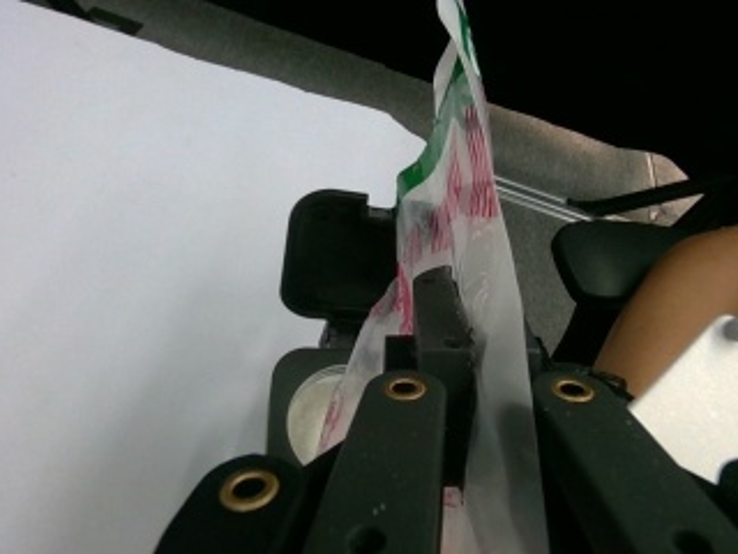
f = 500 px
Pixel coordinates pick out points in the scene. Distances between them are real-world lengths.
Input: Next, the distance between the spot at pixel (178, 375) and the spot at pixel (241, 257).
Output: ~3.8 inches
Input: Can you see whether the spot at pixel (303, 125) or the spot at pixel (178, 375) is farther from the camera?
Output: The spot at pixel (303, 125) is deeper.
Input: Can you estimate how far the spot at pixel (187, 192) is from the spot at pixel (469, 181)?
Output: Somewhere around 13.1 inches.
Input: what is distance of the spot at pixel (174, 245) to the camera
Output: Depth: 14.4 inches.
